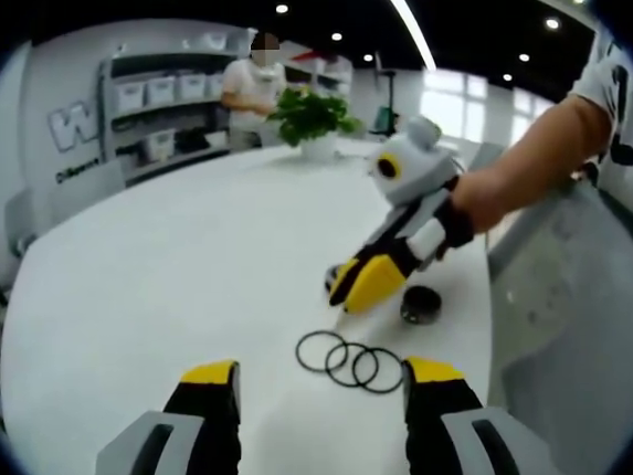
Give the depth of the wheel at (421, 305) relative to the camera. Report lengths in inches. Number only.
7.9
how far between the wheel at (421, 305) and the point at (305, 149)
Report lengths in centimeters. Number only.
81.7
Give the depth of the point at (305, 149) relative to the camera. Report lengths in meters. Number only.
0.890
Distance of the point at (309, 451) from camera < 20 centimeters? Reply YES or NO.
YES.
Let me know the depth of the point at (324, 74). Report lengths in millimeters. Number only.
3191
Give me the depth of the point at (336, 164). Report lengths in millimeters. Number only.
875
